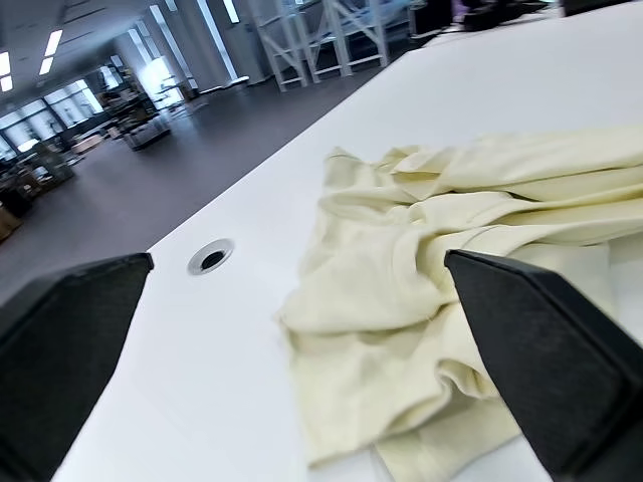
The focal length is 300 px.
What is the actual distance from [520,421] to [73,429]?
0.10m

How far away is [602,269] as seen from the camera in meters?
0.19

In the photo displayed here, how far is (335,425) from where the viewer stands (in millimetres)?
182

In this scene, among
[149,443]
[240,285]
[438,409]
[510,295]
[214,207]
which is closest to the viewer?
[510,295]

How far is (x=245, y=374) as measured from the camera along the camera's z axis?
0.24m

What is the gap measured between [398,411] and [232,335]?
0.17m

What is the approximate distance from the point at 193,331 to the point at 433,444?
24.0 centimetres

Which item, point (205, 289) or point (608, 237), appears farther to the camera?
point (205, 289)

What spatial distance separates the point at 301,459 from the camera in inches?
6.88

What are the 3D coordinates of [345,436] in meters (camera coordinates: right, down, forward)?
(0.013, 0.104, 0.175)

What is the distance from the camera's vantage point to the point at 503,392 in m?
0.07

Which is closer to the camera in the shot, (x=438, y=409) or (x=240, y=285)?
(x=438, y=409)

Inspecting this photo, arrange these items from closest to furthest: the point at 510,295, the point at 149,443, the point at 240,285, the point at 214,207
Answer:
the point at 510,295 < the point at 149,443 < the point at 240,285 < the point at 214,207

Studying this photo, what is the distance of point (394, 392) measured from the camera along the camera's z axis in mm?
180

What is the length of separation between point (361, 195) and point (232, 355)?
8.91 inches

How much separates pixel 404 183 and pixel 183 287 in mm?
299

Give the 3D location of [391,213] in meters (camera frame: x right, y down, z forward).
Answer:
(0.073, -0.045, 0.326)

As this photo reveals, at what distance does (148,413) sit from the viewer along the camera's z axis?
0.24m

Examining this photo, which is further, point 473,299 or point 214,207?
point 214,207

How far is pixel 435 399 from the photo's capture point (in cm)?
16.4

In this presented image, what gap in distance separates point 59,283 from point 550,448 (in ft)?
0.34

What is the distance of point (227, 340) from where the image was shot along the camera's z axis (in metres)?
0.28

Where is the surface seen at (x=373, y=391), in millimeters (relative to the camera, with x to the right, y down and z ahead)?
(31, 83, 186)
